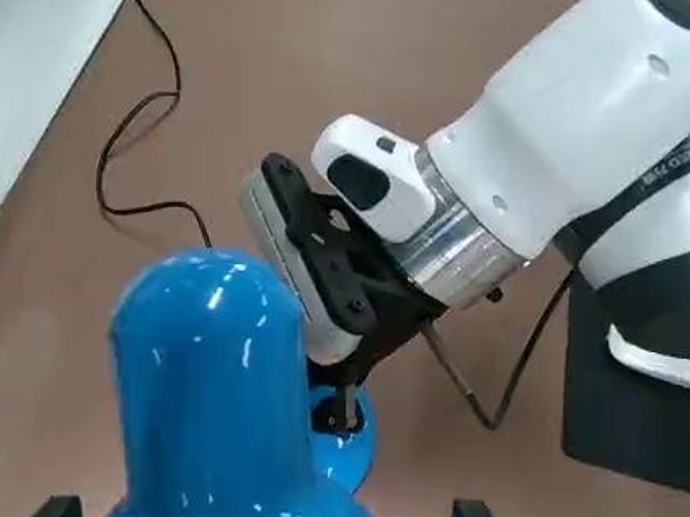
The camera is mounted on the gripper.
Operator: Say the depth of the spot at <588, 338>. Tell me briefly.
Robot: Close to 57.4 centimeters.
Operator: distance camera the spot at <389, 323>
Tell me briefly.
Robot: It's about 34.0 centimeters away.
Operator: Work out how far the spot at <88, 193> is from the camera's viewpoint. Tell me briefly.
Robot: About 57.2 centimeters from the camera.
